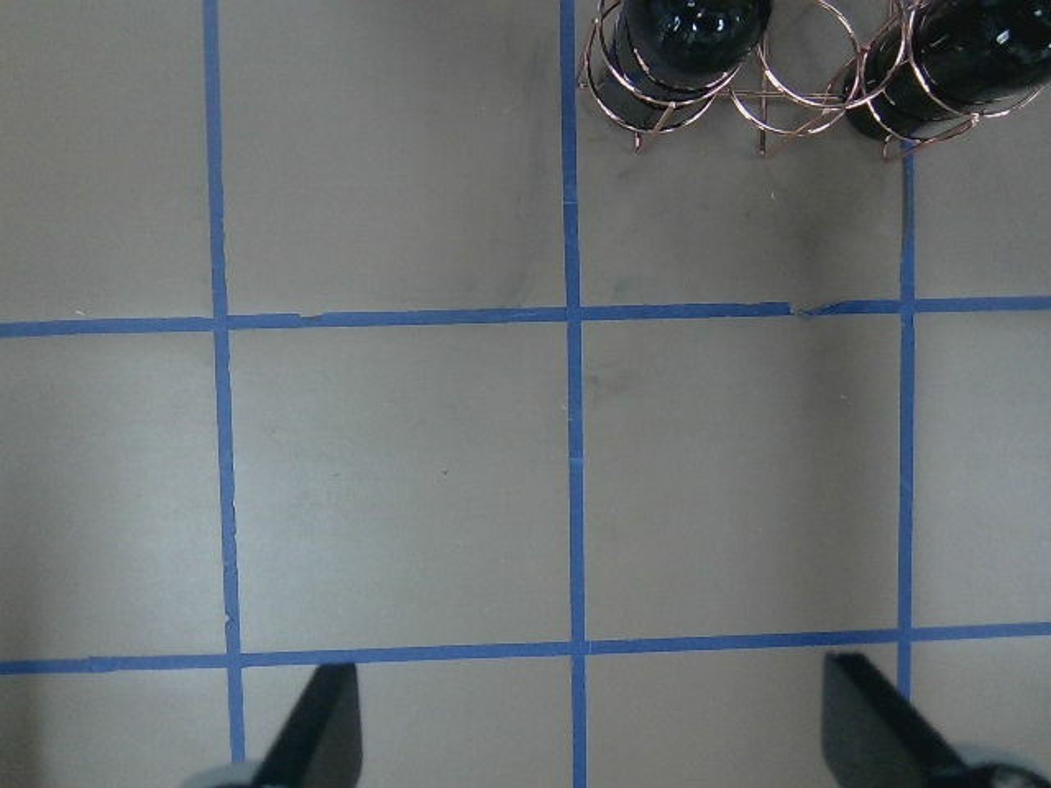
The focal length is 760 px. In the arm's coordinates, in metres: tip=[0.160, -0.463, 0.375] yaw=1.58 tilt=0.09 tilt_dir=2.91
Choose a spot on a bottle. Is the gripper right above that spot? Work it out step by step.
Bottle: at (979, 50)
Going straight down, the gripper lands at: (536, 475)
Error right in the image: about 0.220 m
Error up in the image: about 0.227 m
Image right, in the arm's axes = (cos(yaw), sin(yaw)) = (cos(1.58), sin(1.58)) = (-0.009, 1.000)
Image up, in the arm's axes = (-sin(yaw), cos(yaw)) = (-1.000, -0.009)
Move = error right * image right + error up * image up = 0.220 * (-0.009, 1.000) + 0.227 * (-1.000, -0.009) = (-0.229, 0.218) m
Target = tip + move = (0.160, -0.463) + (-0.229, 0.218) = (-0.069, -0.245) m
Distance to move = sqrt((-0.229)^2 + 0.218^2) = 0.316 m
Lined up (within 0.02 m)? 0.316 >= 0.02, so no
